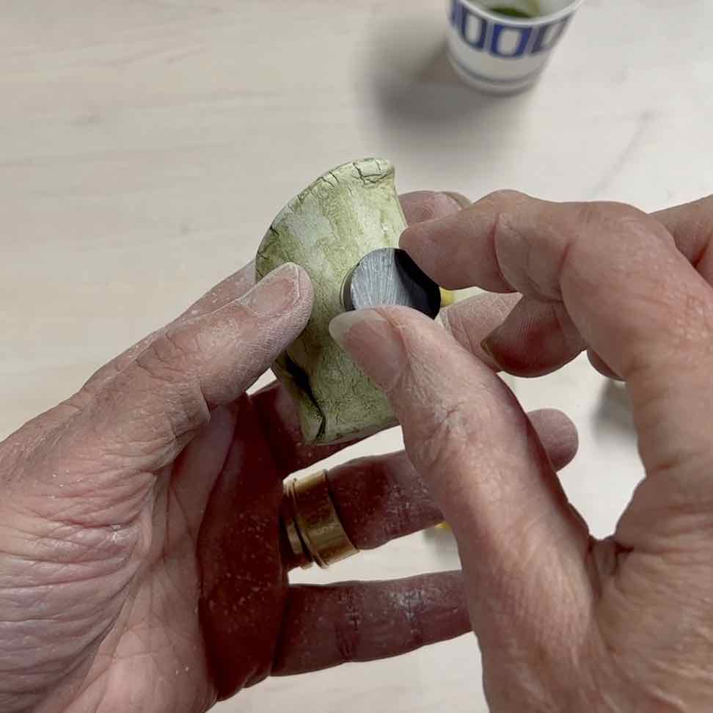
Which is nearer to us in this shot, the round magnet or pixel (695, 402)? pixel (695, 402)
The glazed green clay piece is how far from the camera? 0.259 meters
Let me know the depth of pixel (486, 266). 0.254 meters
